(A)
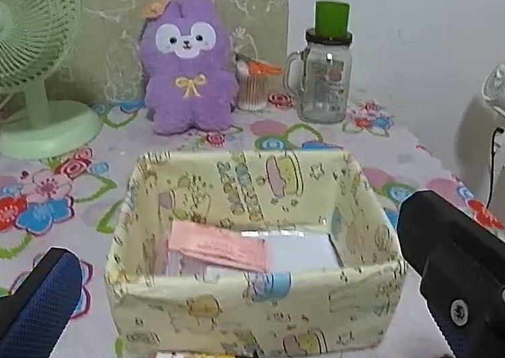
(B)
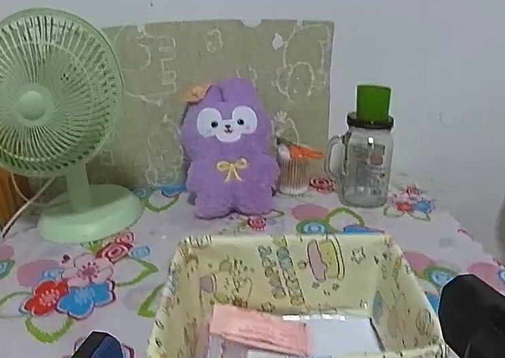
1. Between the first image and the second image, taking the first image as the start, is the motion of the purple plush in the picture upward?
No.
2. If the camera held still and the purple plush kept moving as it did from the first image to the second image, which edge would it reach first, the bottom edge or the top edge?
The bottom edge.
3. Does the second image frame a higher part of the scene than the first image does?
Yes.
